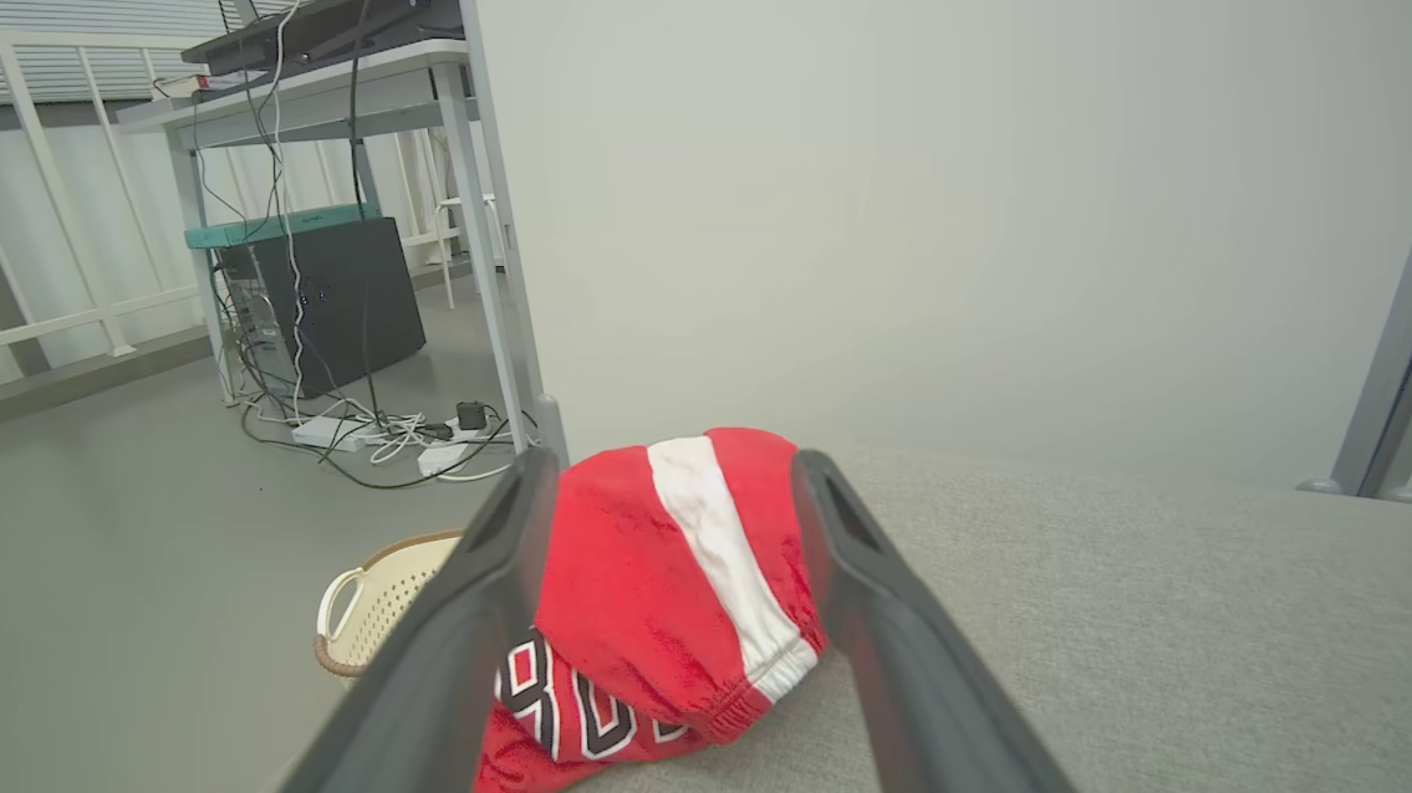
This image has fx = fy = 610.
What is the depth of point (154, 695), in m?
0.825
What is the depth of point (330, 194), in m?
2.568
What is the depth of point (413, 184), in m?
3.257
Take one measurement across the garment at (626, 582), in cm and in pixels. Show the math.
Real size ≈ 14.5 cm
Edges: (600, 454), (663, 757)
Size in the image = sqrt((663 - 600)^2 + (757 - 454)^2) = 309 px
